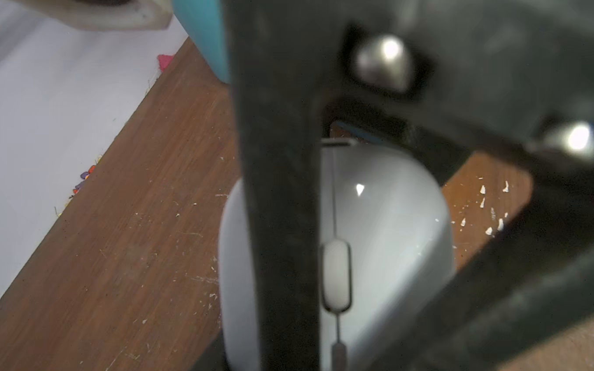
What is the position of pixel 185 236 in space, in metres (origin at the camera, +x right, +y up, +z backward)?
(-0.134, -0.057, -0.390)

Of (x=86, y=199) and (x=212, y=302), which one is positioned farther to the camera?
(x=86, y=199)

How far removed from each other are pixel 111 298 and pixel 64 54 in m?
0.37

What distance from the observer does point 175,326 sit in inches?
13.35

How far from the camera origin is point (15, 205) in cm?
48.9

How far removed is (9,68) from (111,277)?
1.050 ft

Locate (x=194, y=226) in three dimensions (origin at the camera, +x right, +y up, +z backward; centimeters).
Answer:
(-12.4, -4.7, -39.0)

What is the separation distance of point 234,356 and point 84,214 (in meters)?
0.50

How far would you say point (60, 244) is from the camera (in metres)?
0.47

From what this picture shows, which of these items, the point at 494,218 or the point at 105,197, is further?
the point at 105,197

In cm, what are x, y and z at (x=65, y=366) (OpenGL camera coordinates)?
(-25.3, -18.5, -37.4)

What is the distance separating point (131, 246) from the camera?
416mm

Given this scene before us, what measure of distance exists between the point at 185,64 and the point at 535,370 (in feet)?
2.10

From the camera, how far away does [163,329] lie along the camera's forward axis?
1.128 ft

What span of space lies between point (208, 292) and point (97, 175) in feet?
1.02

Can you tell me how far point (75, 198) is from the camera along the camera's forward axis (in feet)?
1.68

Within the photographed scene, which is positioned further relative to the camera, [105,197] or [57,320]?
[105,197]

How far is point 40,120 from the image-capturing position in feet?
1.62

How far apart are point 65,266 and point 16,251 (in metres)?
0.11

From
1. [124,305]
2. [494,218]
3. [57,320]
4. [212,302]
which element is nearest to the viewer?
[494,218]

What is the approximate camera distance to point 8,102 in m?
0.46

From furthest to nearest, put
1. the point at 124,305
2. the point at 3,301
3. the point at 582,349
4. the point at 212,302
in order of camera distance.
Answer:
the point at 3,301, the point at 124,305, the point at 212,302, the point at 582,349

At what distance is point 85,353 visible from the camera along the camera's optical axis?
0.37 meters
